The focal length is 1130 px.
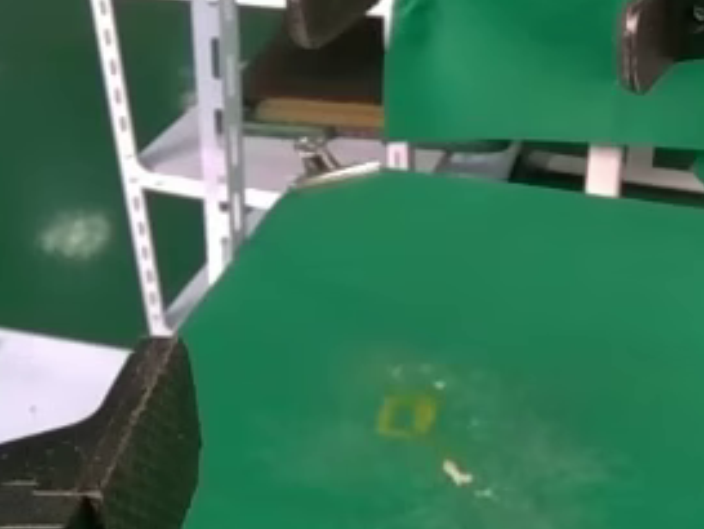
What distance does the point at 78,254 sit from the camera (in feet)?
7.98

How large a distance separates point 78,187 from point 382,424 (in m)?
2.15

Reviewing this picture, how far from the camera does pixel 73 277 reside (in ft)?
7.74

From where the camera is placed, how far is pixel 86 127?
115.63 inches

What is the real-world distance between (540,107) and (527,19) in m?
0.11

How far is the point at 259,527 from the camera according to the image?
569mm

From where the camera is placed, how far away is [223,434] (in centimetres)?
62.6

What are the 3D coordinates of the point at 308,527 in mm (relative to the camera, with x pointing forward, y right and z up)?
(568, -21, -133)

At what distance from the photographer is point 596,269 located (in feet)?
2.50

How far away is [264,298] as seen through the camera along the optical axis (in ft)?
2.41

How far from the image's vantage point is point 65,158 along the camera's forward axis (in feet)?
9.15

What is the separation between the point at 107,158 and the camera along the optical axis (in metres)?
2.79

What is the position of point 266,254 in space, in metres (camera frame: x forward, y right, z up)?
(0.776, -0.055, 0.006)

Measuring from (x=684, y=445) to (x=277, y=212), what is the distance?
34.2 centimetres

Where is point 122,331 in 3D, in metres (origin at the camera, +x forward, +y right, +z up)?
(2.200, -0.431, -0.130)

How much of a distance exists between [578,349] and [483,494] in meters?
0.14
